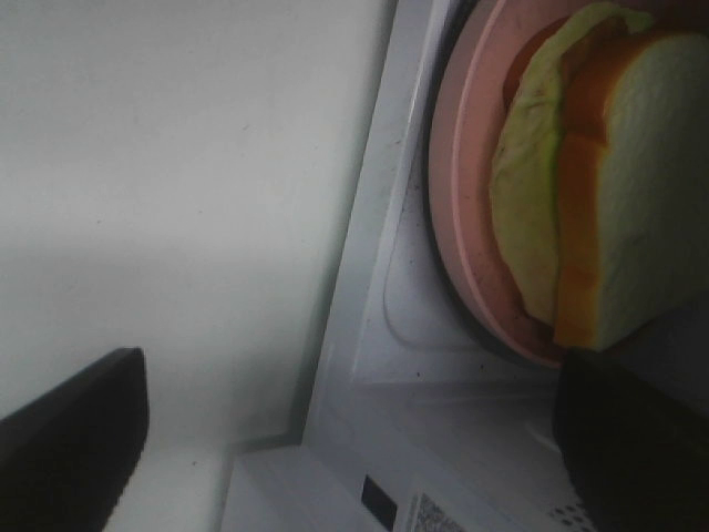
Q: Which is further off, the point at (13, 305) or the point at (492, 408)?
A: The point at (492, 408)
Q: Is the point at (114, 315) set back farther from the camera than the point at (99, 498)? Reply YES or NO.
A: YES
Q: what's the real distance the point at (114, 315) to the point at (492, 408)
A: 0.180 m
